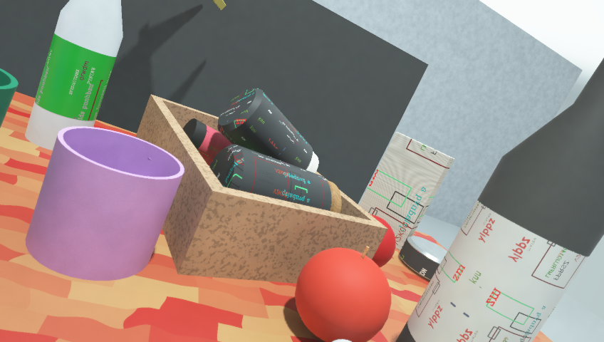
[request] Estimate the distance between the camera and the surface at (182, 120). Use millimetres. Answer in a sentence.
[reply] The depth is 546 millimetres.
[request] The can at (422, 256) further away than the mug at (102, 204)?
[reply] Yes.
[request] So how far away from us is the box at (405, 184) in this picture in millimetres? Answer in a sentence.
[reply] The box at (405, 184) sits about 611 millimetres away.
